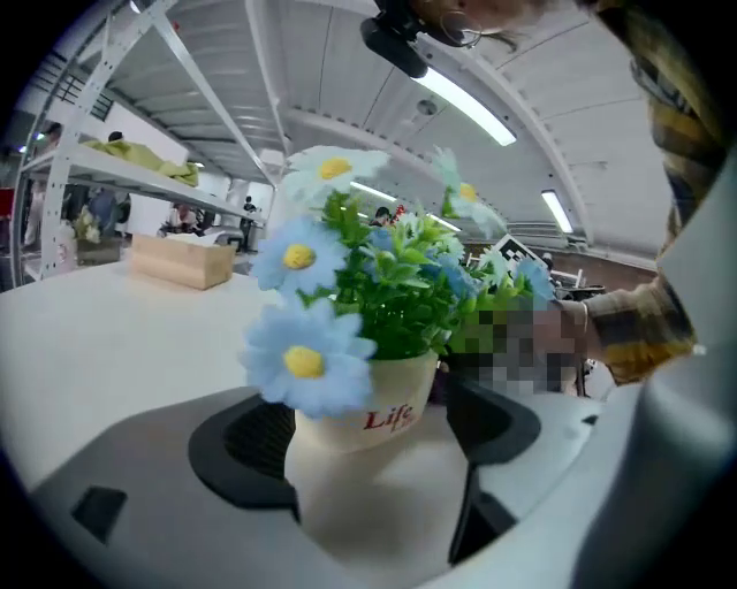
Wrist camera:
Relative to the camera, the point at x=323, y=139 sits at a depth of 2.636 m.
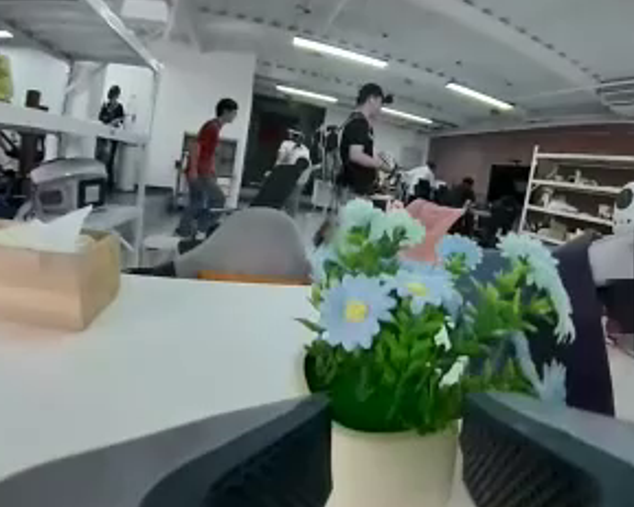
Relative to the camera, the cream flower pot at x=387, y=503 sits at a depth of 0.150 m.
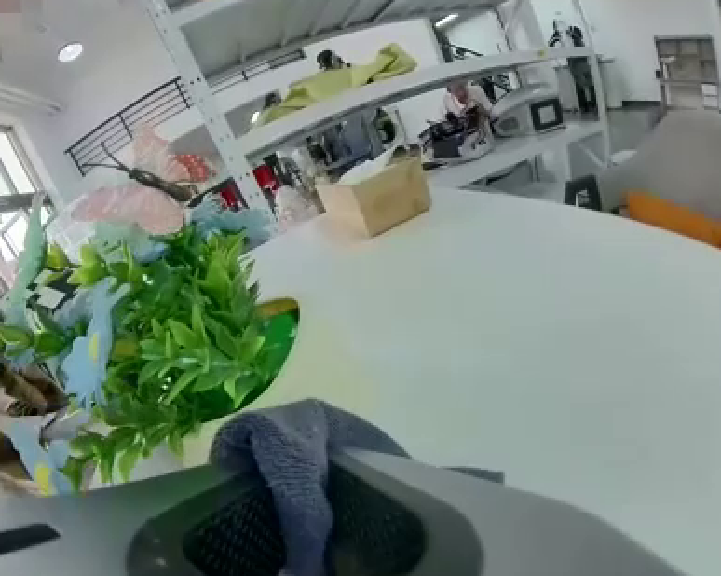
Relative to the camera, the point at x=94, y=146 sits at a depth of 4.713 m.
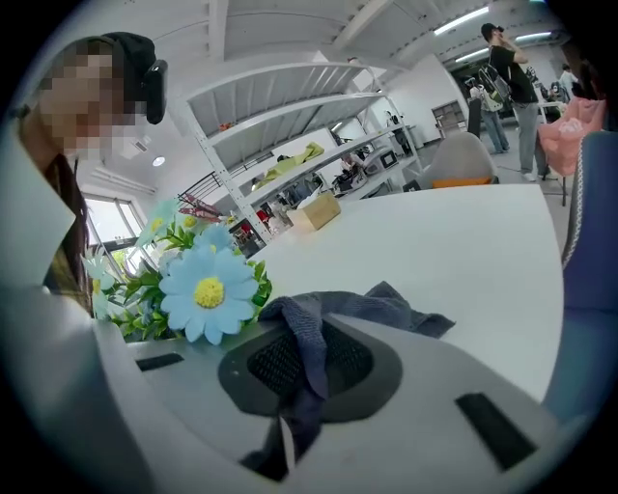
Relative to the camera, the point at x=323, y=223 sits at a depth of 0.449 m.
